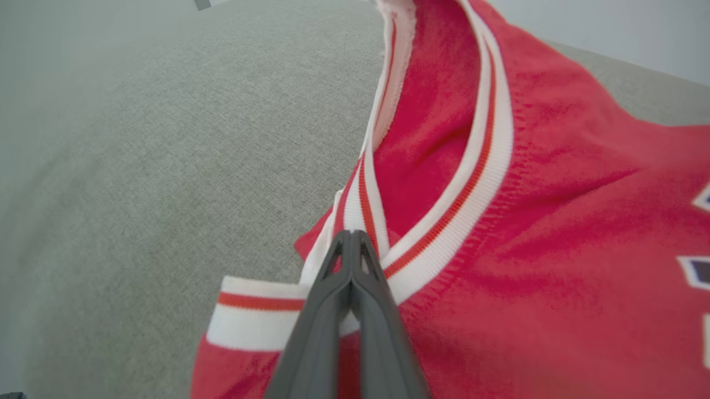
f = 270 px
Q1. From the camera, how far is the surface at <158, 139> (inches)? Reply in plain English.
A1. It's roughly 7.9 inches from the lens.

Q2. Please give distance of the surface at <330, 17> from the surface at <158, 139>. Answer in inches. Reply in plain English.
A2. It comes to 8.9 inches.

Q3. what depth is the surface at <350, 139> at
Answer in inches. Reply in plain English.
A3. I'd estimate 7.0 inches.

Q4. what depth is the surface at <347, 121> at
Answer in inches. Reply in plain English.
A4. That's 7.4 inches.

Q5. How far from the camera would you say the surface at <96, 186> is (inches)? Reply in plain English.
A5. The camera is 7.2 inches from the surface at <96, 186>.

